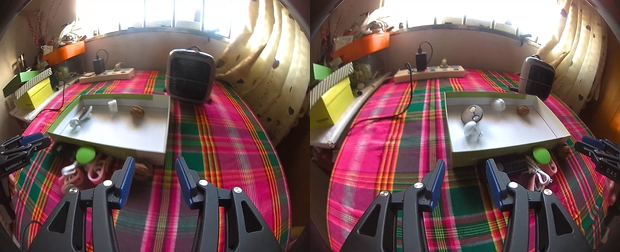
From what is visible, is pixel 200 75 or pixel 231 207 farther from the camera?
pixel 200 75

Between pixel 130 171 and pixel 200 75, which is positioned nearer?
pixel 130 171

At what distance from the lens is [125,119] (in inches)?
9.61

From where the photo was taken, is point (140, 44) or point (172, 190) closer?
point (172, 190)

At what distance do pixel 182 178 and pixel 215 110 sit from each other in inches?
9.71

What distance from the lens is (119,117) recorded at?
250 mm

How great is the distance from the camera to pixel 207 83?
0.234 m

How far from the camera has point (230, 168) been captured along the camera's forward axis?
0.522ft

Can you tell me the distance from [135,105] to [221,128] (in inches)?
7.86

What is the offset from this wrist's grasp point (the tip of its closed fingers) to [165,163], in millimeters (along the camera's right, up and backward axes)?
(17, -14, -45)

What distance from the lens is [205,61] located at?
8.17 inches

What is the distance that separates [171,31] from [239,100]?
417 mm

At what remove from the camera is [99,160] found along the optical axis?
158 millimetres

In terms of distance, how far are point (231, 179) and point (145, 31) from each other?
0.627 m

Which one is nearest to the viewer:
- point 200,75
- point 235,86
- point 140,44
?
point 200,75

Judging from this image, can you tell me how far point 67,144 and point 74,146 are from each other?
0.021 metres

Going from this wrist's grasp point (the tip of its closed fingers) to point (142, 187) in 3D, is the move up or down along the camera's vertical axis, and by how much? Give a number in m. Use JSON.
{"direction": "down", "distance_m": 0.041}

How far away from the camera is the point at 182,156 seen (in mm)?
183

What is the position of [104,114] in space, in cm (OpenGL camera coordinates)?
(-11.4, 3.7, -25.9)

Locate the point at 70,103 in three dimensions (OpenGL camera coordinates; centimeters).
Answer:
(-27.2, 8.5, -31.2)

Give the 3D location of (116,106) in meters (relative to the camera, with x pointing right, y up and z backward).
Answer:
(-0.082, 0.050, -0.248)

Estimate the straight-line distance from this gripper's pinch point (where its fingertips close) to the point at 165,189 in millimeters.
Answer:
48

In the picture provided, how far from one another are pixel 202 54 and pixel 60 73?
670mm

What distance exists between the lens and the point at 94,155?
0.148 metres

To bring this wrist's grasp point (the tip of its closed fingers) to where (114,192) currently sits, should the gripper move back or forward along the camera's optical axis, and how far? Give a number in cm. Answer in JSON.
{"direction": "back", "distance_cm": 5.8}

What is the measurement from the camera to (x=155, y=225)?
11.0cm

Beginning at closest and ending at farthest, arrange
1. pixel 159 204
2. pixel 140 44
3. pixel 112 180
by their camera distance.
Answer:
pixel 112 180 → pixel 159 204 → pixel 140 44
